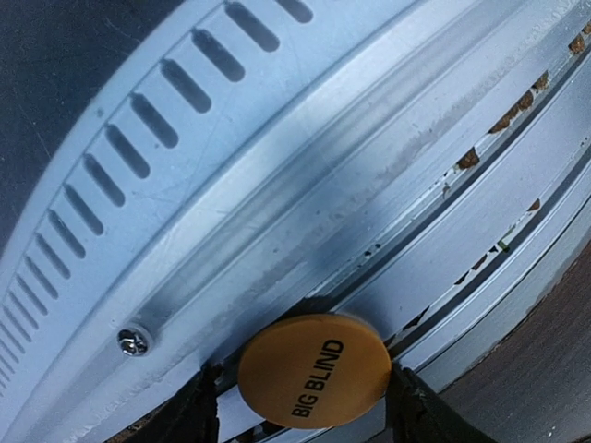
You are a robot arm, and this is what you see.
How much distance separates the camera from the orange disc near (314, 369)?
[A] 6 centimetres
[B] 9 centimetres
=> [B]
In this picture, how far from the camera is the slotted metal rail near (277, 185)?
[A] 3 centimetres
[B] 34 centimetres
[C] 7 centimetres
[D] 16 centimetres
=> [C]
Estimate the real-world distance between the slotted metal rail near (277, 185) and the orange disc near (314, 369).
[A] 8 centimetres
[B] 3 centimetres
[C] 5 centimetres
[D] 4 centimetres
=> [C]
